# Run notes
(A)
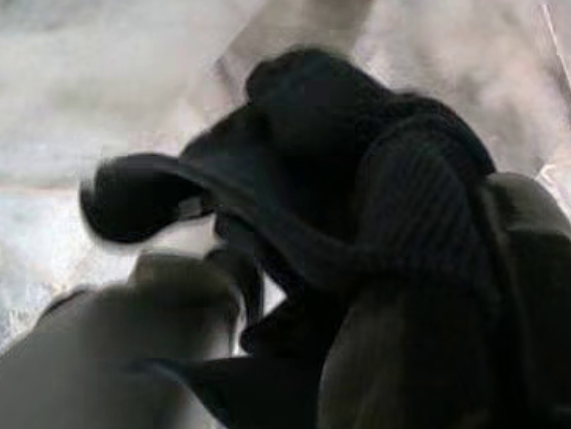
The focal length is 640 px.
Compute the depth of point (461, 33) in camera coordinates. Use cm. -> About 60.9 cm.
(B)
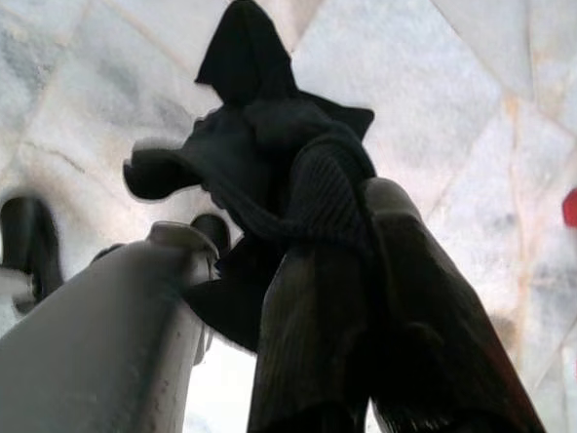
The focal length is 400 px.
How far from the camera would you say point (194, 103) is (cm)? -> It's about 58.9 cm away.
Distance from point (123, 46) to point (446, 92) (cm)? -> Somewhere around 49.7 cm.
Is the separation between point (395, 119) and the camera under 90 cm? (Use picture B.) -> Yes
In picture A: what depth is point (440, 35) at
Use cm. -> I'd say 60.9 cm.
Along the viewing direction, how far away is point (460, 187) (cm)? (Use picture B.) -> The camera is 64.7 cm from point (460, 187).
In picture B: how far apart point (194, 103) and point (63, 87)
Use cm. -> ~19.0 cm
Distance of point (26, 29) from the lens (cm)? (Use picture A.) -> Estimated at 60.2 cm.
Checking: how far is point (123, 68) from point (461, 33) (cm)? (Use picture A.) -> The distance is about 31.9 cm.
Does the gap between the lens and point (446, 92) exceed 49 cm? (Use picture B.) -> Yes
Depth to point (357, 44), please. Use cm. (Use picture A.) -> That's 60.8 cm.
